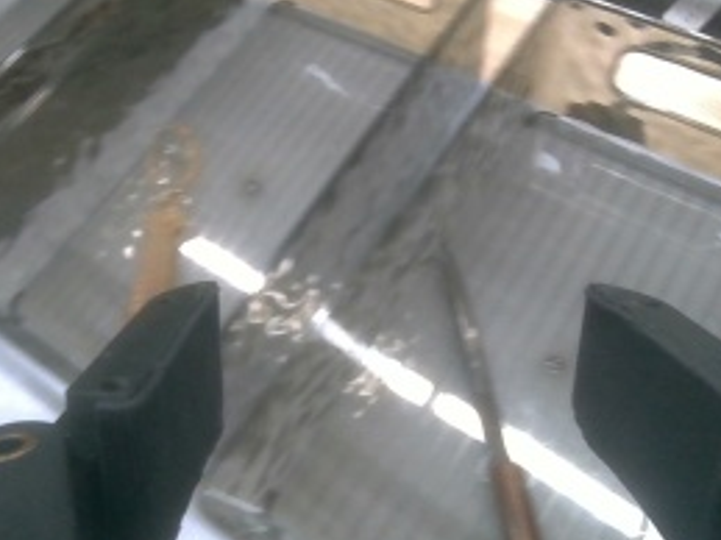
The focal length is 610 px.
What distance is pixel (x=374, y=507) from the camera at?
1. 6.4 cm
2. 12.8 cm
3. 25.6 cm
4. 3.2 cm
3

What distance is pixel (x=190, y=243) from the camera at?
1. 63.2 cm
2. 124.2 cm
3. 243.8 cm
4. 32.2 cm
4

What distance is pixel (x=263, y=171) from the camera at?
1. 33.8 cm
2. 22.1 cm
1

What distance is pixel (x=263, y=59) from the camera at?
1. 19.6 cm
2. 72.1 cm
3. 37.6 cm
3

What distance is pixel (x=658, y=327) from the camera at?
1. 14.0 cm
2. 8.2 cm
2

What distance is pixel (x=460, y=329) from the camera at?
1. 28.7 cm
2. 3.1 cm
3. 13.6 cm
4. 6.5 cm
1

